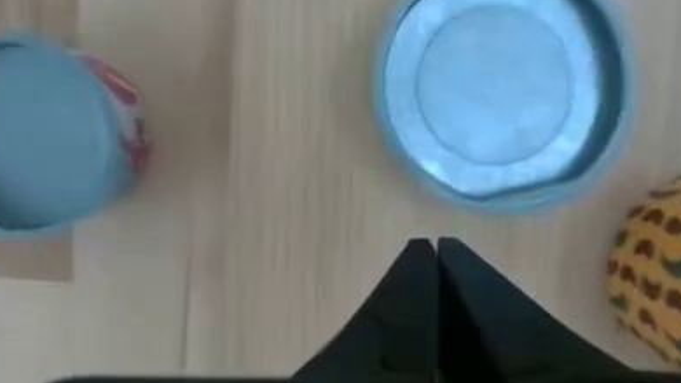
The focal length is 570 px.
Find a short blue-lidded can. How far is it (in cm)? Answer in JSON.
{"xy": [25, 133], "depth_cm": 17.7}
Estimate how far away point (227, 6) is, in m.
0.201
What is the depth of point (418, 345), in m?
0.066
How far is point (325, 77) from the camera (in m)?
0.165
